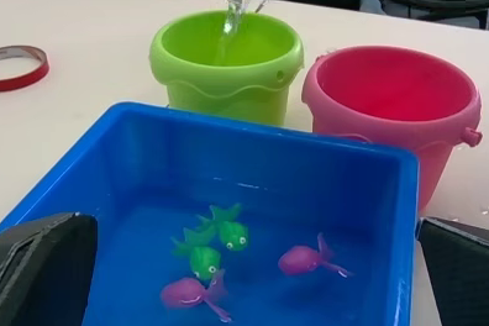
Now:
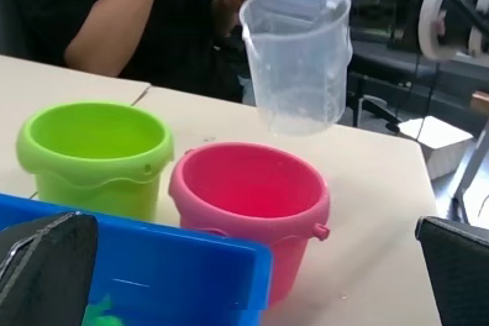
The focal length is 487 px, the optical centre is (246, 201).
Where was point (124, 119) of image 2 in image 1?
[252, 25]
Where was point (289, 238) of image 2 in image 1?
[436, 144]
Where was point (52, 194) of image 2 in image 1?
[185, 104]
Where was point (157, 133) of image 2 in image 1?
[287, 39]
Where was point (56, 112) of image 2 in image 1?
[186, 22]
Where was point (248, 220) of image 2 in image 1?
[392, 123]
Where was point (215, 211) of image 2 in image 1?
[355, 115]
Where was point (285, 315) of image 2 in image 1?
hidden
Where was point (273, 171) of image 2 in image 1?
[412, 74]
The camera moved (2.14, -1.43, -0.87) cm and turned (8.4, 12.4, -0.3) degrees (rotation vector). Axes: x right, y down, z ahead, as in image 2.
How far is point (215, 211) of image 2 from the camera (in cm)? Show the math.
Same point in image 1: (355, 115)
Lens distortion: small
Corrected for the turn = (355, 115) rotated by (-8.4, -12.4, 0.3) degrees = (247, 189)
Parallax in x = 247 - 215 = 32 px
Pixels from centre = 247 - 246 = 1 px
Depth = (focal length · move right - pixels from centre · move ahead) / parallax = (487 · 2.14 - 1 · (-0.87)) / 32 = (1042.18 - (-0.87)) / 32 = 1043.05 / 32 = 32.6 cm
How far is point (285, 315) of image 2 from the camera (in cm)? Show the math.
Same point in image 1: hidden, so can't triangulate
Estimated depth ≈ 36.6 cm
